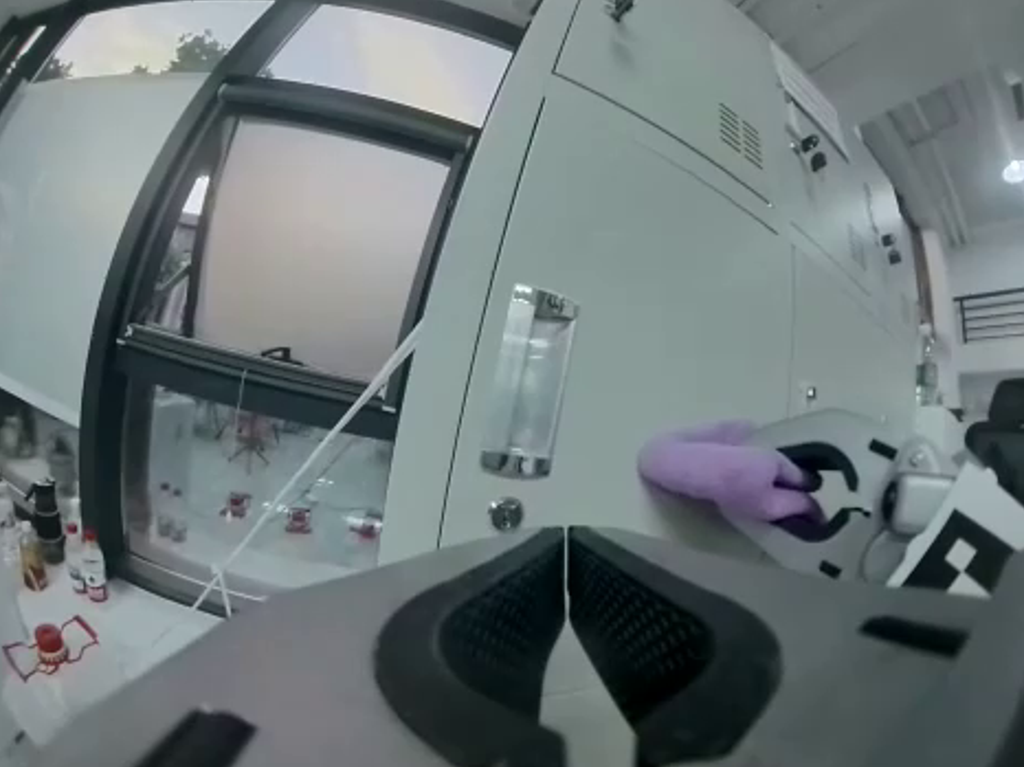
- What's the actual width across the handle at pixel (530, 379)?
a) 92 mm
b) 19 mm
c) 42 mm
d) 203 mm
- c) 42 mm
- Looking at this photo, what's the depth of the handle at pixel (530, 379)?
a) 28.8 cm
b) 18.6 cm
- b) 18.6 cm
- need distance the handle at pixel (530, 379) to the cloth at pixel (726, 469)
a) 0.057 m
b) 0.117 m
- b) 0.117 m
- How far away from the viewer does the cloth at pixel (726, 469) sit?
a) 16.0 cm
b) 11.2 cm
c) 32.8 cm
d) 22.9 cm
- a) 16.0 cm
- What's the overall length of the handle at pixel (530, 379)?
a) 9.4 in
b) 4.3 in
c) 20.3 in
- b) 4.3 in
